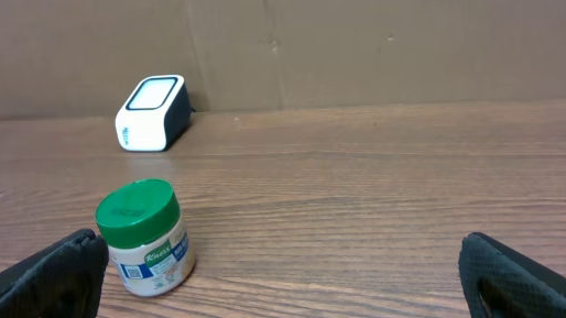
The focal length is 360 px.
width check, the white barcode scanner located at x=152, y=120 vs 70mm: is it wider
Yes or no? Yes.
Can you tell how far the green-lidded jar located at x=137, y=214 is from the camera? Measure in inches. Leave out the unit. 11.4
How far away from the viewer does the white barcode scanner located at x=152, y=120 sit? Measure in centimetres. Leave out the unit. 55.5
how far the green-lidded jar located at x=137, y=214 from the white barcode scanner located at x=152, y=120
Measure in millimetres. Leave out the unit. 289
